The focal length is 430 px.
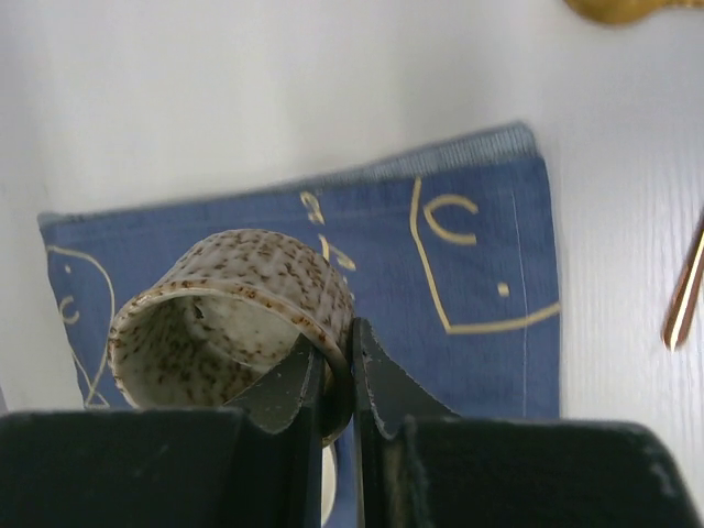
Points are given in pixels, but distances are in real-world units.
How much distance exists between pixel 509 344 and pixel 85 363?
0.494m

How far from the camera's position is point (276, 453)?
0.134ft

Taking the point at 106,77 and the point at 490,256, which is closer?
the point at 490,256

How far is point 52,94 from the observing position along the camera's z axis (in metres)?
0.439

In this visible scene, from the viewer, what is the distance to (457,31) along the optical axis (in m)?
0.252

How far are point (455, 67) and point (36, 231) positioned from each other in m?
0.511

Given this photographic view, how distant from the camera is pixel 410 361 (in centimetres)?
30.9

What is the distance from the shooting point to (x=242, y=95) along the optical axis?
0.331 m

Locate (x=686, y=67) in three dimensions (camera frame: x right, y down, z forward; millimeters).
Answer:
(164, -98, 208)

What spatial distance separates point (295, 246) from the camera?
0.132 m

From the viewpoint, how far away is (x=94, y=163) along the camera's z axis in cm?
43.1

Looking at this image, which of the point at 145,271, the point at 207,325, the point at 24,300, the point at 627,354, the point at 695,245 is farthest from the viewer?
the point at 24,300

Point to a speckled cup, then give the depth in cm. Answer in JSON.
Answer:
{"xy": [221, 319], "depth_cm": 15.3}

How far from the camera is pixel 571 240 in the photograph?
0.816 ft

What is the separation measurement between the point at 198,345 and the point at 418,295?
0.580ft

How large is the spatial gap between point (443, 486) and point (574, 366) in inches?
10.64

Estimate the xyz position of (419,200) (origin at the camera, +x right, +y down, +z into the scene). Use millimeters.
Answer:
(44, -44, 281)

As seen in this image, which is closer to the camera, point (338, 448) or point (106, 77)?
point (338, 448)
